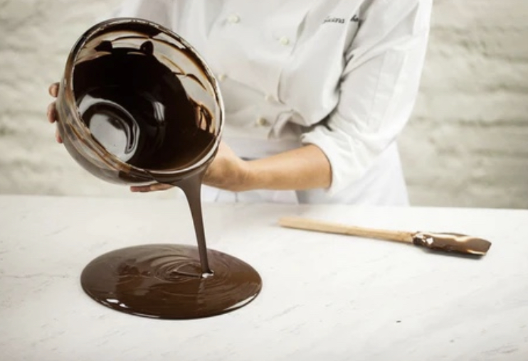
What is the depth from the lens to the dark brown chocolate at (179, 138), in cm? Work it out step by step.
Opposite edges: (150, 40), (160, 318)
True size across the line of sight ≈ 35.9 cm
Apparent size = √((160 − 150)² + (318 − 40)²) = 278 px
Focal length ≈ 1370 px
Distance from the camera = focal length × true size / apparent size = 1370 × 35.9 / 278 = 176.9 cm
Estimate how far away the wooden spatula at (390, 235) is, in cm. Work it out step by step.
Opposite edges: (281, 218), (490, 247)
True size across the line of sight ≈ 29.0 cm
Apparent size = √((490 − 281)² + (247 − 218)²) = 211 px
Distance from the camera = focal length × true size / apparent size = 1370 × 29.0 / 211 = 188.3 cm
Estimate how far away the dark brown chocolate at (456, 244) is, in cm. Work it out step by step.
Opposite edges: (412, 237), (489, 247)
True size across the line of sight ≈ 10.6 cm
Apparent size = √((489 − 412)² + (247 − 237)²) = 78 px
Distance from the camera = focal length × true size / apparent size = 1370 × 10.6 / 78 = 186.2 cm
